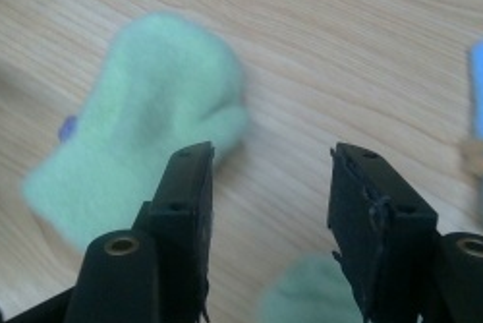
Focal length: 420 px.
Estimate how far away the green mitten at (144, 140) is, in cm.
17.9
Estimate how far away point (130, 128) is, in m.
0.174
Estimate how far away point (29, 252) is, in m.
0.181
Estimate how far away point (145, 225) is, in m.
0.078
